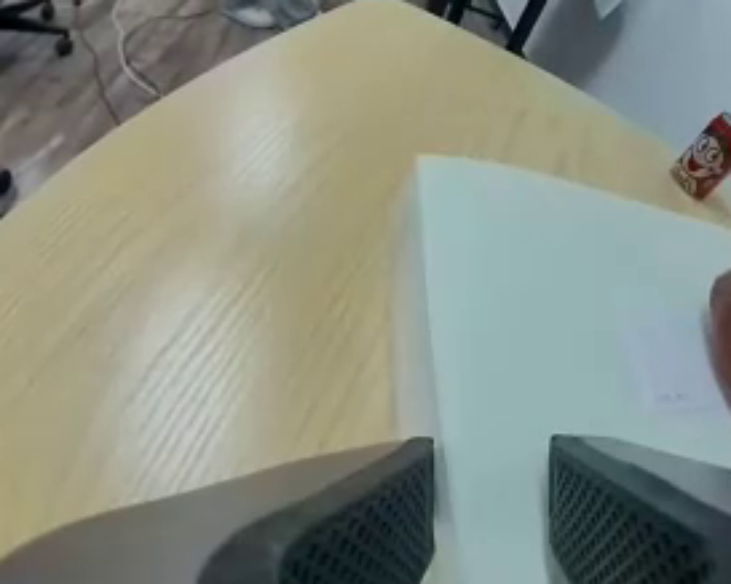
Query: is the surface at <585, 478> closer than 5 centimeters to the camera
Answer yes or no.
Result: No
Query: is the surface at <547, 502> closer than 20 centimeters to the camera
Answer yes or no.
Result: Yes
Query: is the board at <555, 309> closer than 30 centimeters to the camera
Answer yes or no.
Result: Yes
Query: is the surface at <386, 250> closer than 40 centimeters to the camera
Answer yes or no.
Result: Yes
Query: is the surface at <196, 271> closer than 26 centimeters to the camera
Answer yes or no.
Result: Yes
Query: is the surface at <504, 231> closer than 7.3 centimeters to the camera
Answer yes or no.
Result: No
